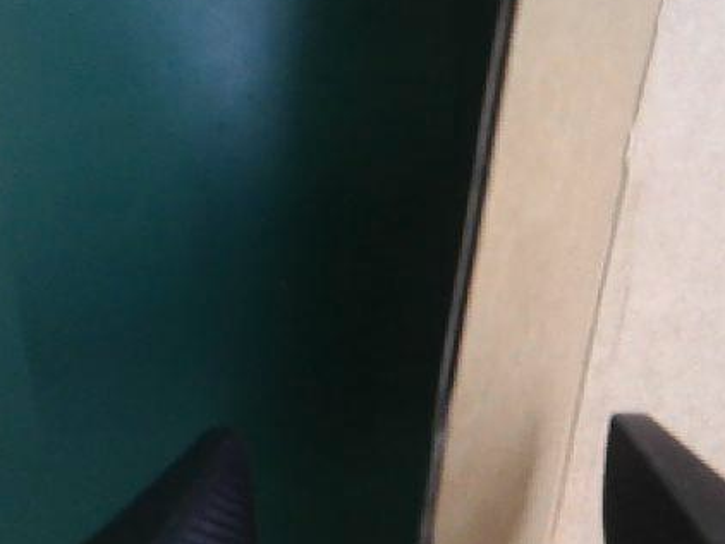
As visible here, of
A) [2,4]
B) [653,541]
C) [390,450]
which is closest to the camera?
[653,541]

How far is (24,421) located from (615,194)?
4.76 inches

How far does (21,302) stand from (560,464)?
11.4 centimetres

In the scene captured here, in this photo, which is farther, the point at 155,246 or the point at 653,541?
the point at 155,246

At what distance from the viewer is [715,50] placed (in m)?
0.169

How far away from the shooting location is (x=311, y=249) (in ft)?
0.531

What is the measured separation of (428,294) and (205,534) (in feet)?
0.265

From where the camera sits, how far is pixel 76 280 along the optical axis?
15.7 centimetres

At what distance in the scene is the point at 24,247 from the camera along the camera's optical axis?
15.4cm

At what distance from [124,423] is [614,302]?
0.103 meters

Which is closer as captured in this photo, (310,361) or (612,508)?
(612,508)

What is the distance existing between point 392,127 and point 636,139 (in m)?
0.053

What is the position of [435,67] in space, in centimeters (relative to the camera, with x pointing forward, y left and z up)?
(15.5, -1.3, 3.8)

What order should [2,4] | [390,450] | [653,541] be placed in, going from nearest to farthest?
1. [653,541]
2. [2,4]
3. [390,450]

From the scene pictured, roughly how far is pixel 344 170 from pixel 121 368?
56 mm

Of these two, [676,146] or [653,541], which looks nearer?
[653,541]

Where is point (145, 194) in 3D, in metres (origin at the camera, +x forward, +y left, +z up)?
(0.155, 0.039, 0.014)

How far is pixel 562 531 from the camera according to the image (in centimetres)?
19.5

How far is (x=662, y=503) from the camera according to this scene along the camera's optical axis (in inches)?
3.66

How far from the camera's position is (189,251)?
15.9 cm

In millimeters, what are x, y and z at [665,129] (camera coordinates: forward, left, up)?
(172, -63, 30)

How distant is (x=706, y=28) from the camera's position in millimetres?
167

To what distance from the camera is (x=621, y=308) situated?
18.2 cm
